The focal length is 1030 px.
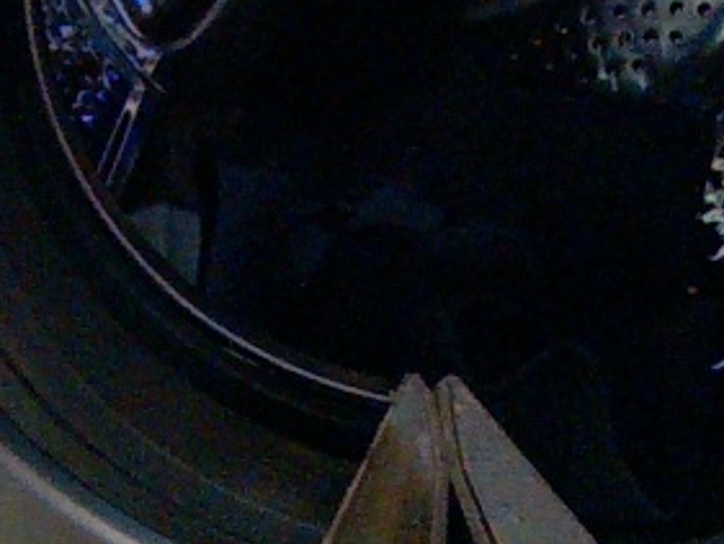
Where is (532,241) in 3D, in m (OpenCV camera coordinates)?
(0.090, -0.017, 0.555)

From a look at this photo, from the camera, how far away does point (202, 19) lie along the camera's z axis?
2.254 ft

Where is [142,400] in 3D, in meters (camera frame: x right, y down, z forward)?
(-0.069, 0.040, 0.321)

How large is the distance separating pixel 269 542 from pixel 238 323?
0.095 m

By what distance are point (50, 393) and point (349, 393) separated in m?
0.147

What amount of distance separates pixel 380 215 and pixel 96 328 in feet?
0.837

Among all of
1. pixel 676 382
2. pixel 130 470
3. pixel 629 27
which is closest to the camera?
pixel 130 470

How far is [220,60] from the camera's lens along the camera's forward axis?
0.701 m

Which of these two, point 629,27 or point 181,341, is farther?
point 629,27

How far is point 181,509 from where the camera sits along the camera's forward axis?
1.078 feet

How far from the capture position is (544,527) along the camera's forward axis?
7.7cm

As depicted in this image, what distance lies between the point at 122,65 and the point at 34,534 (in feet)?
1.395

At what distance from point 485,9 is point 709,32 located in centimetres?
15.7

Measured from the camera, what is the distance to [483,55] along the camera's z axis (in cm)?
71.0

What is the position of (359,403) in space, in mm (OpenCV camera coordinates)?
(-1, 52, 412)

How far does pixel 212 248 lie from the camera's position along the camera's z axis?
1.699ft

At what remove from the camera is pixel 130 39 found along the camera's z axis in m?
0.685

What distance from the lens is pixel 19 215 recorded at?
0.282 m

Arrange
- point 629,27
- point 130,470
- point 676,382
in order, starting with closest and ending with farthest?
point 130,470 → point 676,382 → point 629,27

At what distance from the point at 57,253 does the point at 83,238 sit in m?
0.024

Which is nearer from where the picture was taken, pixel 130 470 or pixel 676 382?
pixel 130 470

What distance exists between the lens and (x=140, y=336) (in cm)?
34.1
